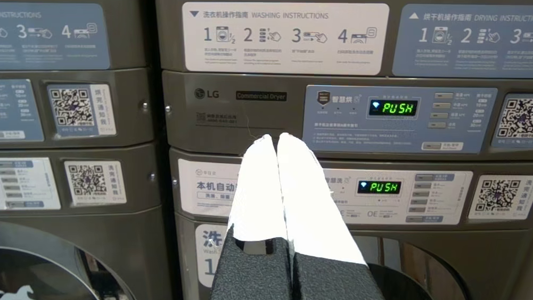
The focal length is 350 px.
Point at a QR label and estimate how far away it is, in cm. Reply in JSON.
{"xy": [95, 176], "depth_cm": 61.9}
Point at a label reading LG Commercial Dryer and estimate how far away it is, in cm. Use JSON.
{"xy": [273, 38], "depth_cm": 48.8}
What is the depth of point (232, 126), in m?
0.55
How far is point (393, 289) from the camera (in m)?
0.68
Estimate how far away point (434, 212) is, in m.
0.59
